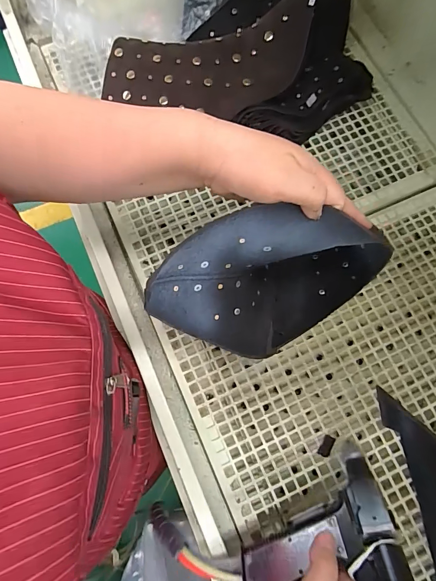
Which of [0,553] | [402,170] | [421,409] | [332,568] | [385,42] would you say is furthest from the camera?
[385,42]

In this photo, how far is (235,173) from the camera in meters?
0.234

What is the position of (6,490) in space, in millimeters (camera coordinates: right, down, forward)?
(-92, 88, 147)

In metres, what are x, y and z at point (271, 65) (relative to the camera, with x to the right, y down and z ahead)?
(0.066, -0.276, 0.412)

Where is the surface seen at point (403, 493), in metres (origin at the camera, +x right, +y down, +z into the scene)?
(0.198, 0.217, 0.359)

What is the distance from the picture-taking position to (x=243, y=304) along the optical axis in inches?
13.71

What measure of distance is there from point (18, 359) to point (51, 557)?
0.310 feet

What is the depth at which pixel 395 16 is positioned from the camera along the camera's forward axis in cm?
49.6

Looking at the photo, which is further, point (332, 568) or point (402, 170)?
point (402, 170)

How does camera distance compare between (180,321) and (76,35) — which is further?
(76,35)

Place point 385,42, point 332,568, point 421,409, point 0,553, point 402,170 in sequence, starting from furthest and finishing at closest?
point 385,42, point 402,170, point 421,409, point 332,568, point 0,553

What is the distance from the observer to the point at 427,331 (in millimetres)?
403

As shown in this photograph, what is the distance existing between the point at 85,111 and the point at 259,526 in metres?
0.417

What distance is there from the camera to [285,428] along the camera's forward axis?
37.6 centimetres

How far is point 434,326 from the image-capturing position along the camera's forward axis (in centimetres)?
40.5

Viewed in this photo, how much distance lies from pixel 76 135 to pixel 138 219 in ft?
0.629

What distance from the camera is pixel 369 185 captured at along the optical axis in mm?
457

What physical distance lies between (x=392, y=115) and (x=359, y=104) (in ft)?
0.162

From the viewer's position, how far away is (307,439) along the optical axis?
14.65 inches

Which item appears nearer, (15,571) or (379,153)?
(15,571)

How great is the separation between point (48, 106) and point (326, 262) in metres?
0.320

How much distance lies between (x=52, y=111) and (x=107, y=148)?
1.87 inches

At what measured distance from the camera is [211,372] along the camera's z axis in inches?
15.44
